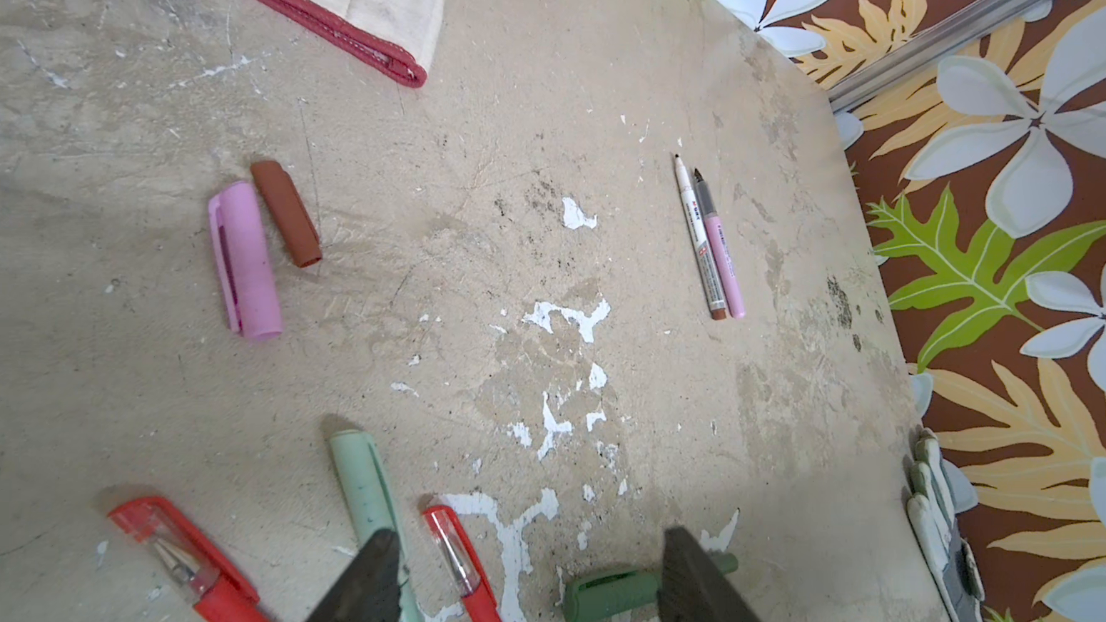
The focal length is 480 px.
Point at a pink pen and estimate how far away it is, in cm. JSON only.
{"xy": [703, 191], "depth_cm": 40.6}
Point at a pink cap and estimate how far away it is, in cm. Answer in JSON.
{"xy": [237, 227], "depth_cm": 18.2}
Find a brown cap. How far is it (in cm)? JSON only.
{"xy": [275, 185], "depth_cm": 19.4}
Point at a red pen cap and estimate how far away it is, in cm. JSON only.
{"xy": [203, 574], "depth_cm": 15.1}
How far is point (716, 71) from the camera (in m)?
0.51
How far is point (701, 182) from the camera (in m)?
0.41
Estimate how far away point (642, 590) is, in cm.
24.7
